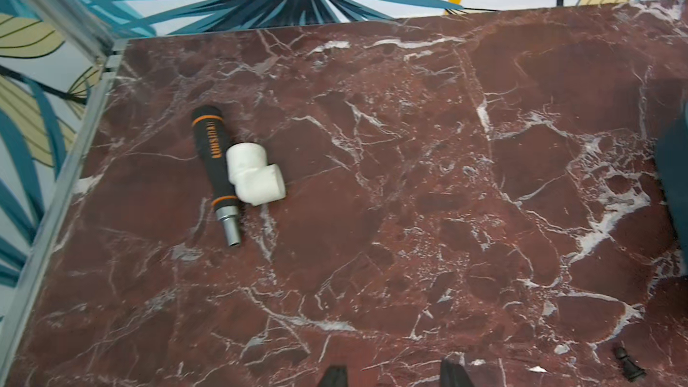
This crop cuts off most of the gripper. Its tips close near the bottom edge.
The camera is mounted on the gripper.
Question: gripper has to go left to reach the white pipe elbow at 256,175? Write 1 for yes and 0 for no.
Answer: 1

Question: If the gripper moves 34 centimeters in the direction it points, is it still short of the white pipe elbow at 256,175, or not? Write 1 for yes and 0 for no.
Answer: 0

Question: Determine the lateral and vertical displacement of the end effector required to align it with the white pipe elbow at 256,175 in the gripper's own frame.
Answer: 13.5 centimeters to the left, 4.5 centimeters down

